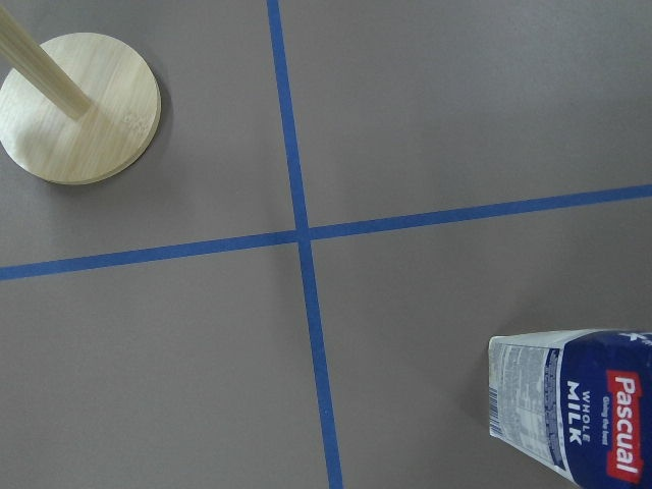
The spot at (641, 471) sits 20 centimeters from the camera.
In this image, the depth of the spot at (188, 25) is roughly 40 centimeters.
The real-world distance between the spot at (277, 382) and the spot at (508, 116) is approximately 28 centimeters.
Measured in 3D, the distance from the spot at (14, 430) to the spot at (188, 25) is 34 centimeters.
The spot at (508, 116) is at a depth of 39 centimeters.
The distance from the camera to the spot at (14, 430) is 34 centimeters.
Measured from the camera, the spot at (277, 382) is 35 centimeters away.
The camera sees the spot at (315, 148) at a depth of 38 centimeters.
